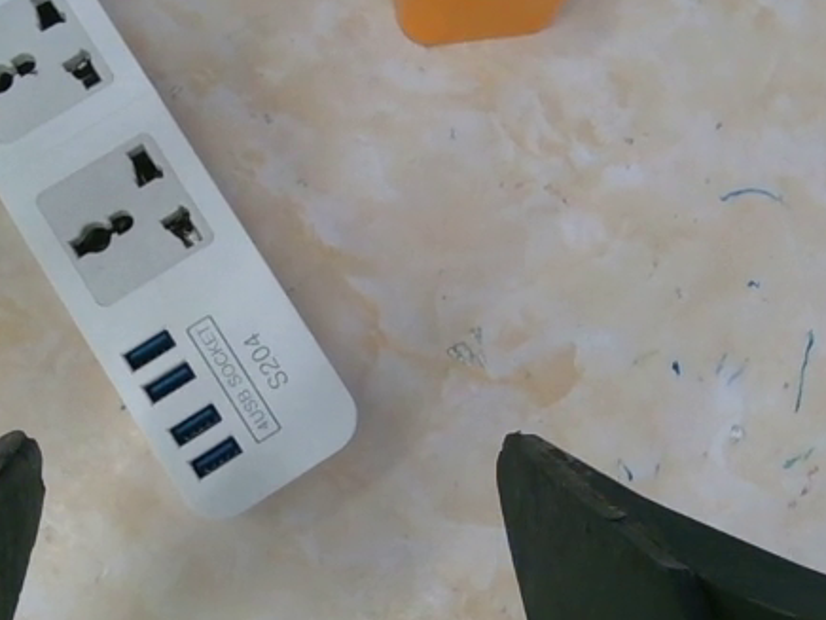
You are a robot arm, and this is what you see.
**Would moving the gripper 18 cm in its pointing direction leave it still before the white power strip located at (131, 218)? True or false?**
false

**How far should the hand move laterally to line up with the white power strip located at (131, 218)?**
left 3.9 cm

